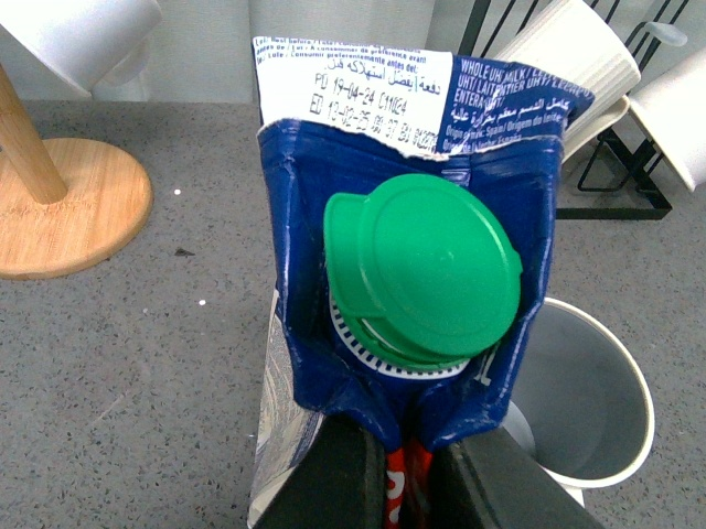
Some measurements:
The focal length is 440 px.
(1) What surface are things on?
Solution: A speckled grey countertop
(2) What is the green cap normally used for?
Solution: It is used to close the package and is opened for pouring.
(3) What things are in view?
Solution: Carton with green cap, white cups, wooden stand, black wire rack, gripper
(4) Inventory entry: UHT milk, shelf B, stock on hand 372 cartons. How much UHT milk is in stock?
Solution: There are 372 cartons of UHT milk in stock.
(5) From this vantage point, how far off is the cup at (585, 386)?
Solution: The camera is 21.7 centimetres from the cup at (585, 386).
(6) What is the direct line distance between the cup at (585, 386) and the blue carton at (297, 241)?
Solution: Looks like 20.1 centimetres.
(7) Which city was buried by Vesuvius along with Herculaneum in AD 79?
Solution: Pompeii was buried along with Herculaneum.
